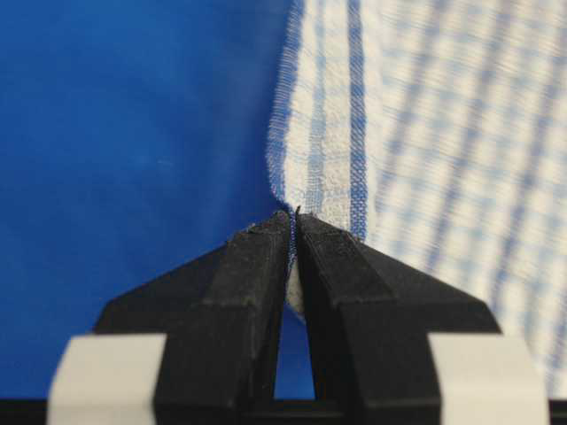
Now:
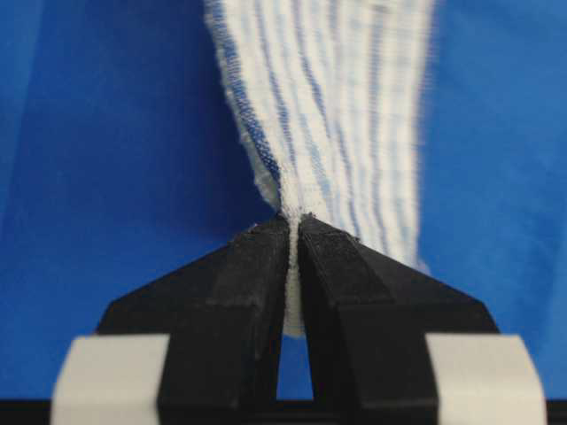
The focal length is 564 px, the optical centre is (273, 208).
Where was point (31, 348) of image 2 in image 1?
out of view
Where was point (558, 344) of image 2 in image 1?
out of view
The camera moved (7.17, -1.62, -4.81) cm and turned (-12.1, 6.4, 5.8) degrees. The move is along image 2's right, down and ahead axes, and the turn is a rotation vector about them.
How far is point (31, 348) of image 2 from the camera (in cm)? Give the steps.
Match in image 1: out of view, so can't triangulate
Depth by eye ≈ 25.9 cm
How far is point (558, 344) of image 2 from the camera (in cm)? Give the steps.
Match in image 1: out of view, so can't triangulate
Depth by eye ≈ 26.0 cm
